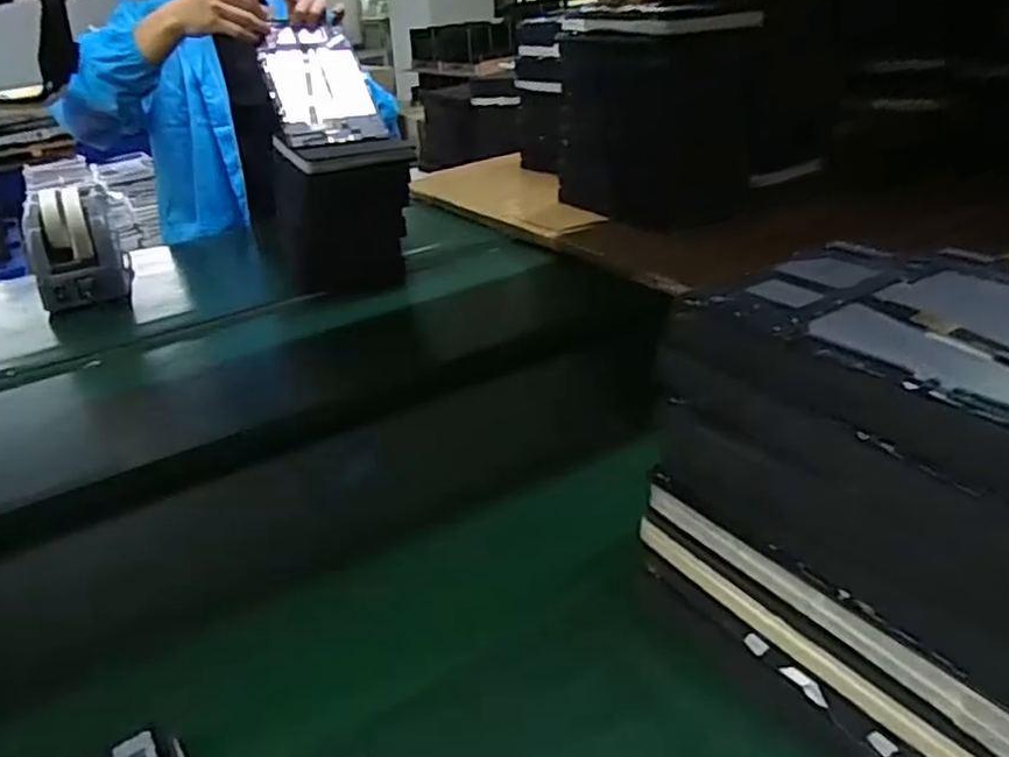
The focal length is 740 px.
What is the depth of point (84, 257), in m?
0.995
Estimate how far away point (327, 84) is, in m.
1.074
